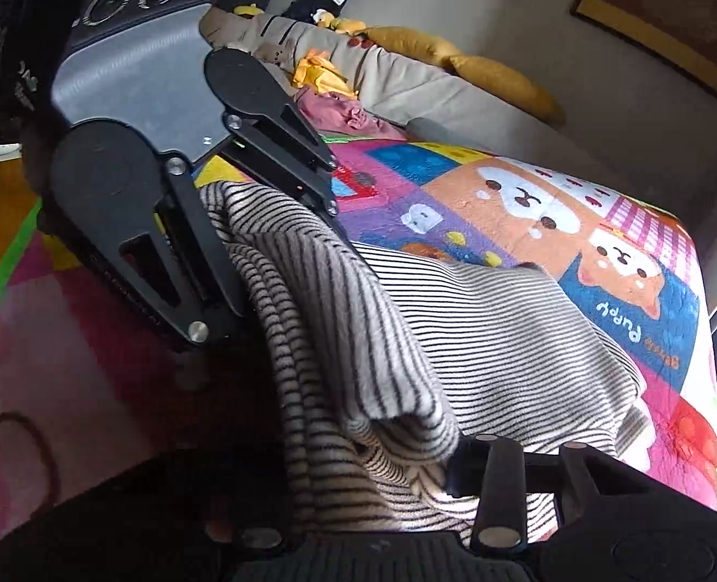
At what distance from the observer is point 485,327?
0.715 ft

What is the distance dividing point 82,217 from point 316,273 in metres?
0.081

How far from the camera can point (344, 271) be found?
13.2cm

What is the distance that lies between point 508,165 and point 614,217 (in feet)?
0.599

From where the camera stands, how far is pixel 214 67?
15.9cm

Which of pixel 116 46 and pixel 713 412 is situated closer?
pixel 116 46

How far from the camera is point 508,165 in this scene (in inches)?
22.54

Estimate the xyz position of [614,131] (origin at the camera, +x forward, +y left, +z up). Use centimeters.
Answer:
(116.9, -90.3, 59.6)

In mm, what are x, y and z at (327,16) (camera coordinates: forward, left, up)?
(1750, 178, 1427)

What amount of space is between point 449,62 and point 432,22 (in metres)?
0.419

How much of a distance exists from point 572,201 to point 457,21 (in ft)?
4.651

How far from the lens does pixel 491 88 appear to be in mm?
1240

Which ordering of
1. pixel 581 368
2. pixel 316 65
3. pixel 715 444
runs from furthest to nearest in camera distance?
pixel 316 65 → pixel 715 444 → pixel 581 368

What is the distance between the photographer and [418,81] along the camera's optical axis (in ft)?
4.594

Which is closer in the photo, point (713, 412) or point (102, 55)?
point (102, 55)

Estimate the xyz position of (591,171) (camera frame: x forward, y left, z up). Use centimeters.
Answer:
(112.5, -74.7, 40.5)

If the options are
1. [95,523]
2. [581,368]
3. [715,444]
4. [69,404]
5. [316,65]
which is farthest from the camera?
[316,65]

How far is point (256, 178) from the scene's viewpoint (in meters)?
0.183

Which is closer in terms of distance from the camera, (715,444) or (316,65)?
(715,444)

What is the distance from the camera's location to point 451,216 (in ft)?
1.488

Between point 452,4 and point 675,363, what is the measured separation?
1756 millimetres

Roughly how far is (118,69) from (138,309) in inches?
3.59

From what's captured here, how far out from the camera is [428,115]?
1382mm
